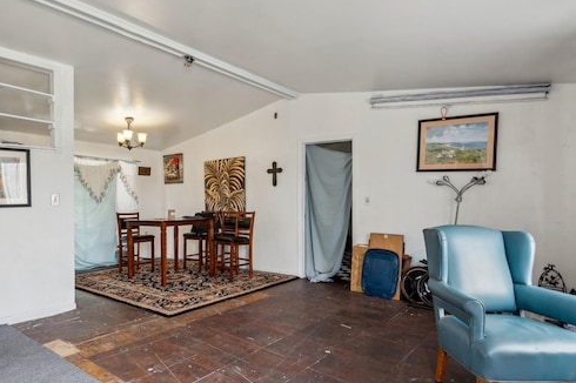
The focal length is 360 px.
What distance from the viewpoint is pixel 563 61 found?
3137 millimetres

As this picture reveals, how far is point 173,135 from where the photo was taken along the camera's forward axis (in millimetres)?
6036

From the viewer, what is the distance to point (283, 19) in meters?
2.75

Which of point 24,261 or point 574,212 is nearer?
point 24,261

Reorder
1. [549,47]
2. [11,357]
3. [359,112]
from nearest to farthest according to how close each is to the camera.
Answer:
1. [11,357]
2. [549,47]
3. [359,112]

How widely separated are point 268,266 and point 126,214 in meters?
2.45

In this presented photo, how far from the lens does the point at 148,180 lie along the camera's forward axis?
259 inches

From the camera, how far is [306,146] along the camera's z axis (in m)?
5.05

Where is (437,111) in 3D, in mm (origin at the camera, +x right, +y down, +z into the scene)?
(1687, -911, 4229)

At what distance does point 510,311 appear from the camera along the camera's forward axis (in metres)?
2.39

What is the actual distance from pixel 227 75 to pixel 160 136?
8.58 feet

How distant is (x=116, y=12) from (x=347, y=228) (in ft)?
12.2

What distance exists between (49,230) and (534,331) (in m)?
3.79

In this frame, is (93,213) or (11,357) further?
(93,213)

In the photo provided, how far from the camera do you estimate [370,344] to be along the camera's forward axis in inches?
109

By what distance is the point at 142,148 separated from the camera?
648cm

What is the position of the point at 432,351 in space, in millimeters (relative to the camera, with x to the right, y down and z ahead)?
(1051, 1186, 2686)

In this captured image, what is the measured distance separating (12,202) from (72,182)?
1.77 feet

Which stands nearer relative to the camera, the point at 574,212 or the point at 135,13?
the point at 135,13

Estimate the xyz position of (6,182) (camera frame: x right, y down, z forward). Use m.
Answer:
(-2.51, -0.08, 2.96)

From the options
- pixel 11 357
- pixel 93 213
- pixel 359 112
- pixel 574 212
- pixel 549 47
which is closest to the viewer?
pixel 11 357

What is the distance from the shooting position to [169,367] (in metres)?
2.27

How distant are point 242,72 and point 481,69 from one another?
2.35 m
